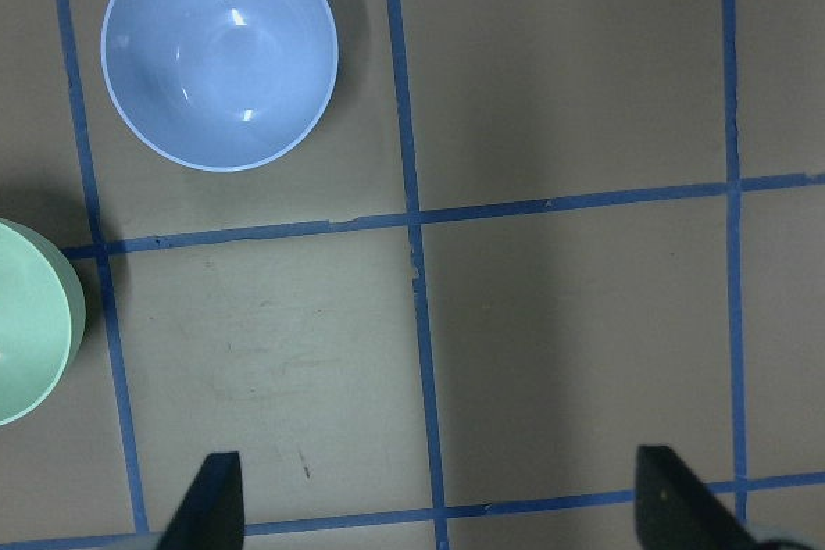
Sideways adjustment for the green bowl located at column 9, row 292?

From here, 302 mm to the left.

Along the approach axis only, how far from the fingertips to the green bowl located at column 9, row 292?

329 mm more.

